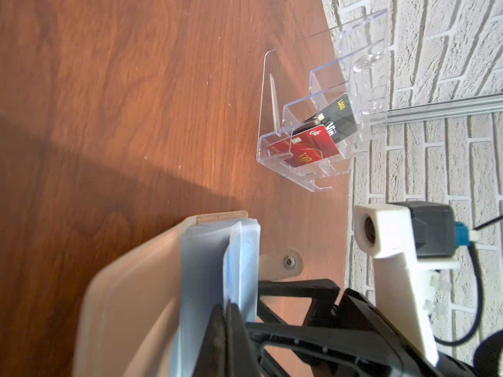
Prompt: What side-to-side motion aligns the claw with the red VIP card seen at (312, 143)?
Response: 0.085 m to the right.

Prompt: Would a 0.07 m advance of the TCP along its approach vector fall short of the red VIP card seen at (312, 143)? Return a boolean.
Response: True

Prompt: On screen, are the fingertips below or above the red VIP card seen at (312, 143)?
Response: Below.

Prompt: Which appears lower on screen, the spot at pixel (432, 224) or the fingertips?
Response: The fingertips.

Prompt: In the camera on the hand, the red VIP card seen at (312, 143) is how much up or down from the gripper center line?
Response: 0.023 m up.

